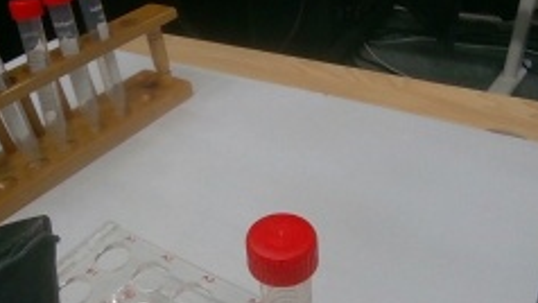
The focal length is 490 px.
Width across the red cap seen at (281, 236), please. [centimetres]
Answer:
about 2.0 cm
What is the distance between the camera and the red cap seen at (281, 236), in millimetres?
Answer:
about 142 mm
